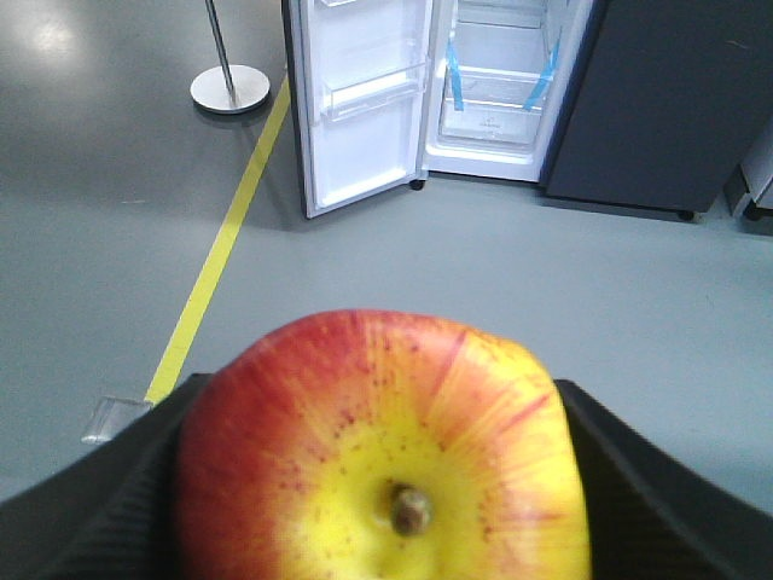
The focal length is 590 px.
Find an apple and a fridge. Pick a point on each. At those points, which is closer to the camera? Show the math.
Apple: at (371, 444), depth ≈ 8.8 cm
Fridge: at (408, 90), depth ≈ 149.5 cm
Depths: 8.8 < 149.5
Closer: apple
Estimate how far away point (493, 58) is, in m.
1.93
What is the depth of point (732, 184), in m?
1.84
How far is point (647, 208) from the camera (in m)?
1.81
